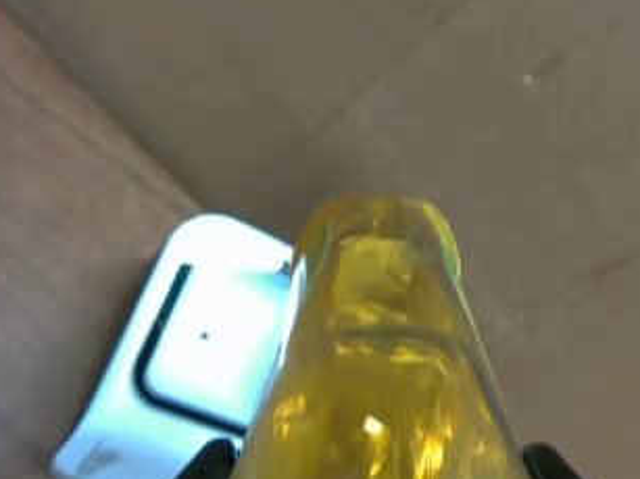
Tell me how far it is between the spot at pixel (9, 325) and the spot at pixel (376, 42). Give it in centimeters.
Best guess: 22 cm.

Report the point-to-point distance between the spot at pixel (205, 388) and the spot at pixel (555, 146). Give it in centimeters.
Around 19 cm.

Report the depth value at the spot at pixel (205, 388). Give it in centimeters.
It's roughly 31 cm from the lens.

